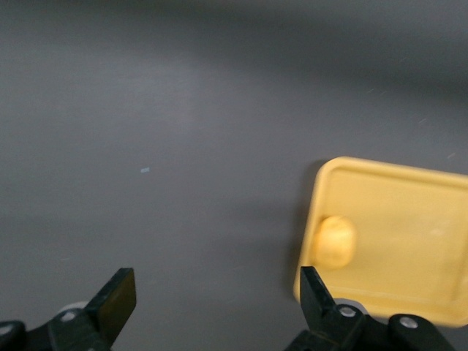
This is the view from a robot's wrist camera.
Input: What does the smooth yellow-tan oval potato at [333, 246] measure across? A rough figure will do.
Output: 7 cm.
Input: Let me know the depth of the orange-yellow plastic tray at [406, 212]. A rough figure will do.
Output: 50 cm.
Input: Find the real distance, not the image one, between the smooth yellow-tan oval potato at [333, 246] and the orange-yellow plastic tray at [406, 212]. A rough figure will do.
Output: 16 cm.
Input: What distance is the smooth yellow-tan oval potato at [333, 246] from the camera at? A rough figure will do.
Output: 45 cm.
